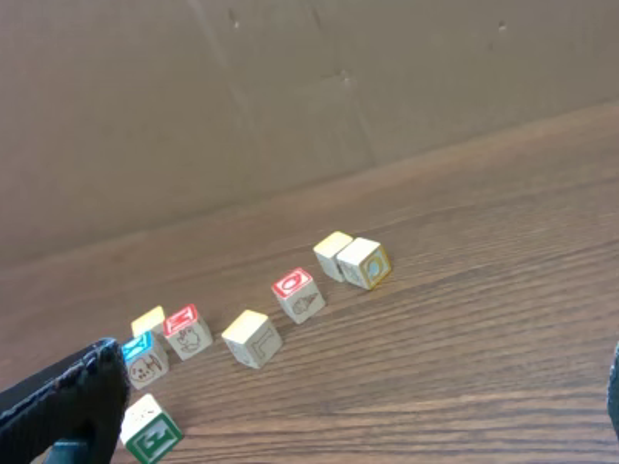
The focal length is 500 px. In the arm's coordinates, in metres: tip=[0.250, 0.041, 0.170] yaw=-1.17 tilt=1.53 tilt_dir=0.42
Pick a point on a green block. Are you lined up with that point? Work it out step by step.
Green block: pixel (156, 440)
Going straight down, the gripper lands: below the image
Error right in the image ~ -0.227 m
Error up in the image ~ 0.159 m
Image right, in the arm's axes = (cos(yaw), sin(yaw)) = (cos(-1.17), sin(-1.17)) = (0.390, -0.921)
Image up, in the arm's axes = (-sin(yaw), cos(yaw)) = (0.921, 0.390)
Move = error right * image right + error up * image up = -0.227 * (0.390, -0.921) + 0.159 * (0.921, 0.390) = (0.058, 0.271) m
New position = tip + move = (0.250, 0.041) + (0.058, 0.271) = (0.308, 0.312) m
Length of the move = sqrt(0.058**2 + 0.271**2) = 0.277 m
Lined up (within 0.02 m)? 0.277 >= 0.02, so no
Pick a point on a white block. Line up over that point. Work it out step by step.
White block: pixel (251, 338)
Going straight down, the gripper lands: below the image
Error right in the image ~ -0.158 m
Error up in the image ~ 0.221 m
Image right, in the arm's axes = (cos(yaw), sin(yaw)) = (cos(-1.17), sin(-1.17)) = (0.390, -0.921)
Image up, in the arm's axes = (-sin(yaw), cos(yaw)) = (0.921, 0.390)
Move = error right * image right + error up * image up = -0.158 * (0.390, -0.921) + 0.221 * (0.921, 0.390) = (0.142, 0.232) m
New position = tip + move = (0.250, 0.041) + (0.142, 0.232) = (0.392, 0.273) m
Length of the move = sqrt(0.142**2 + 0.232**2) = 0.272 m
Lined up already (within 0.02 m)? 0.272 >= 0.02, so no
